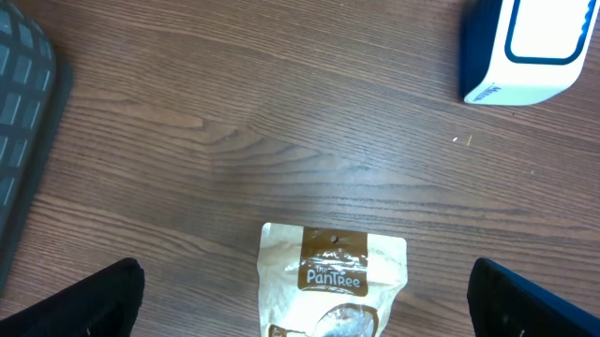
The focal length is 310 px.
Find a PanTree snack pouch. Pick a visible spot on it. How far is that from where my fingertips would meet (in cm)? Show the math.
Where the fingertips would meet: at (298, 277), depth ≈ 9.5 cm
PanTree snack pouch: at (332, 271), depth ≈ 31.0 cm
Forward = object depth - fingertip depth = 31.0 - 9.5 = 21.5 cm
Right of the fingertips ≈ 3.2 cm
Down from the fingertips ≈ 7.0 cm
Straight-line distance = √(forward² + right² + down²) = √(21.5² + 3.2² + 7.0²) = 22.8 cm
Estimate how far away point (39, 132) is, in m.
0.317
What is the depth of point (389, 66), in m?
0.342
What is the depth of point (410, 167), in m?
0.336
